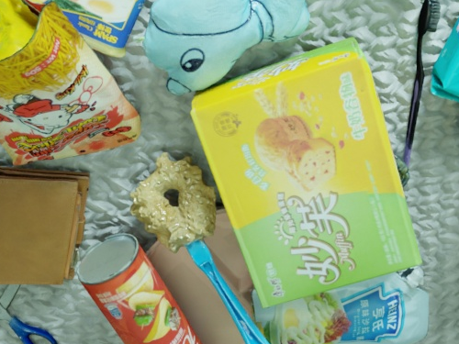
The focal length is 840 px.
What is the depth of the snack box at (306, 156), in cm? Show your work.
Edges: (273, 63), (347, 285)
Real span ≈ 21.5 cm
Span in pixels = √((347 - 273)² + (285 - 63)²) = 234 px
Distance = focal length × real span / span in pixels = 840 × 21.5 / 234 = 77.2 cm
